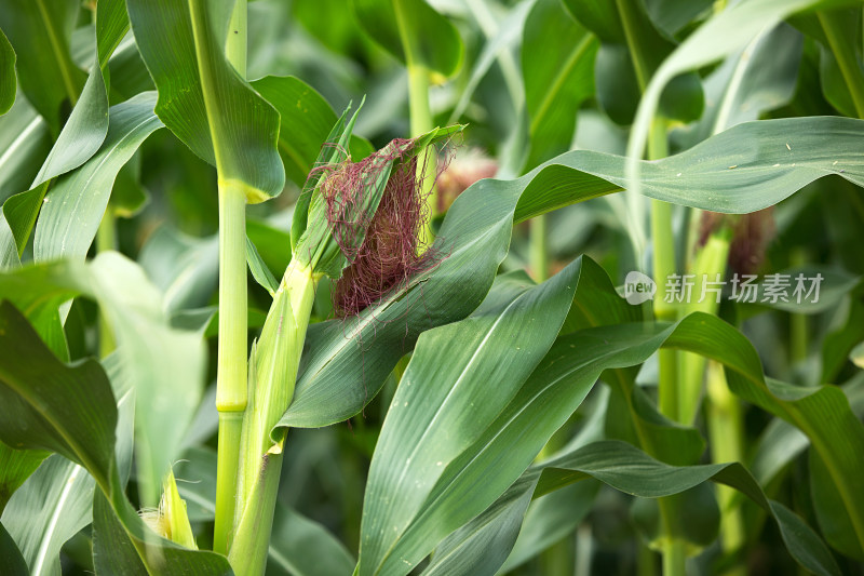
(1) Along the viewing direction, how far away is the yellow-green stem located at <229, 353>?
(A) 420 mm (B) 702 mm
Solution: (B)
